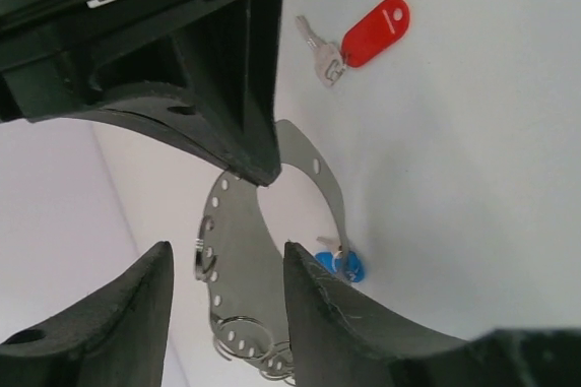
**Question:** Give the 3D distance separating the silver key @ (330,65) and the red key tag @ (381,28).
**Answer:** Roughly 4.3 centimeters.

**Question:** Tell me how long the red key tag @ (381,28) is, end to end.
**Answer:** Roughly 4.5 centimeters.

**Question:** Okay, the red key tag @ (381,28) versus the silver key @ (330,65): which one's closer to the camera?
**Answer:** The red key tag.

